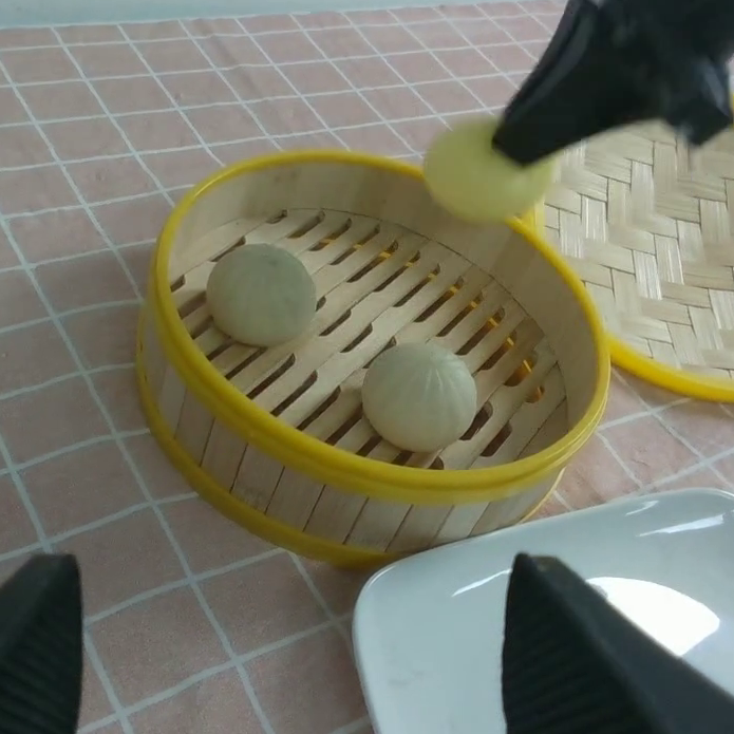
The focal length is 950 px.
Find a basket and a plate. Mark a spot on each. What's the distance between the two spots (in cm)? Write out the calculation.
Basket: pixel (436, 279), depth ≈ 51.8 cm
Plate: pixel (685, 557), depth ≈ 44.9 cm
Offset in the image plane ≈ 17.2 cm
Depth offset = 51.8 - 44.9 = 6.9 cm
Distance = √(offset in the image plane² + depth offset²) = √(17.2² + 6.9²) = 18.5 cm
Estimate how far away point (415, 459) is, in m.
0.426
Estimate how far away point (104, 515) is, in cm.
39.8
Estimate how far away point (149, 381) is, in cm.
42.9
